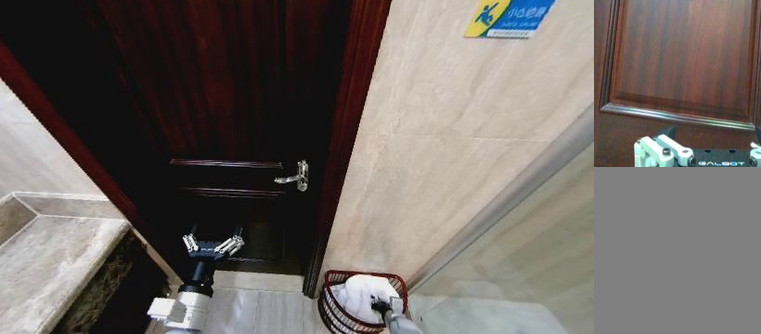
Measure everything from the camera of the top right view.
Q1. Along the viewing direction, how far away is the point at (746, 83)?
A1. 440mm.

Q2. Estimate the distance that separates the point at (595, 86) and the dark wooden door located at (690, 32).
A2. About 279mm.

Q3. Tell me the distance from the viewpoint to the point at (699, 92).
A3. About 459mm from the camera.

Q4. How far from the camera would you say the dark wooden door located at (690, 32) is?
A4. Close to 467mm.

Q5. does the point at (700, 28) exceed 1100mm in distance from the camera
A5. no

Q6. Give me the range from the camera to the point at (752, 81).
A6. Close to 438mm.

